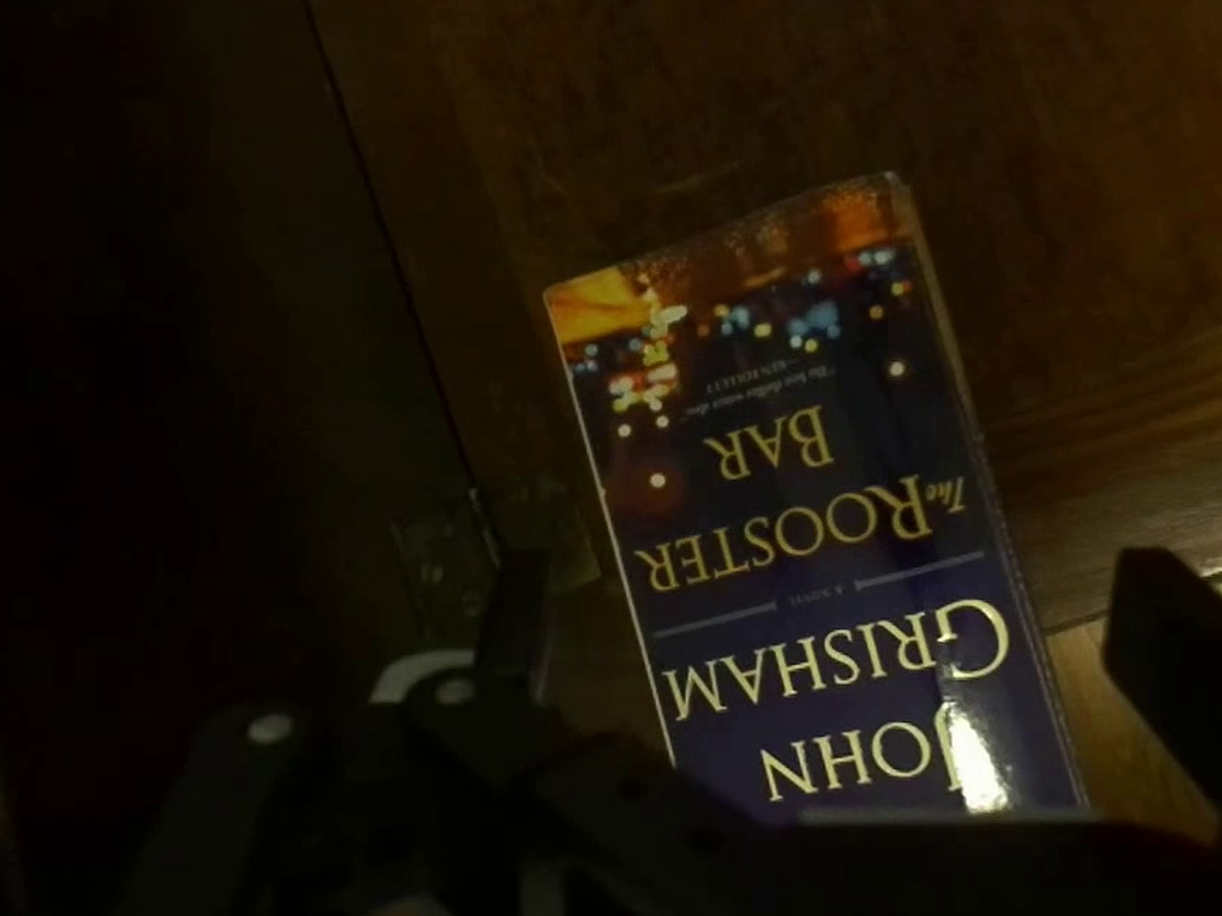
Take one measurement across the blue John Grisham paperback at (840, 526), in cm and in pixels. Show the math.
True size ~ 10.5 cm
Endpoints: (625, 586), (990, 486)
Apparent size = sqrt((990 - 625)**2 + (586 - 486)**2) = 378 px
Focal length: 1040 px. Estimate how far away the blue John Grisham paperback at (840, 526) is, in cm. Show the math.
Depth = focal length * true size / apparent size = 1040 * 10.5 / 378 = 28.9 cm
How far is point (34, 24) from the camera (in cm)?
40.4
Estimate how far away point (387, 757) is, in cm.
11.1
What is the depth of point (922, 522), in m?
0.275
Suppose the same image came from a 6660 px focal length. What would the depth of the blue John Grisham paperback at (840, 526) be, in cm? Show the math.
Depth = focal length * true size / apparent size = 6660 * 10.5 / 378 = 185.0 cm
